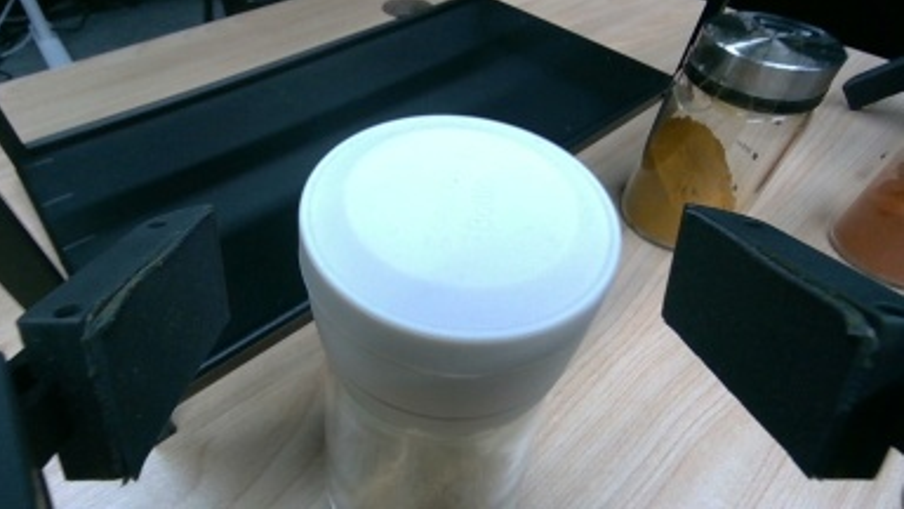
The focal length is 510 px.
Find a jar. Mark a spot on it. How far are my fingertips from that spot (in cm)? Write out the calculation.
Where the fingertips would meet: at (448, 260), depth: about 11.4 cm
Jar: at (763, 60), depth: about 21.0 cm
Forward = object depth - fingertip depth = 21.0 - 11.4 = 9.6 cm
Right of the fingertips: about 13.9 cm
Down from the fingertips: about -7.6 cm
Straight-line distance = sqrt(forward^2 + right^2 + down^2) = sqrt(9.6^2 + 13.9^2 + (-7.6)^2) = 18.5 cm
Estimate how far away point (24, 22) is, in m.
2.082
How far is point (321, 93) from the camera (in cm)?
35.6
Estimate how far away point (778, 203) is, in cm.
30.3
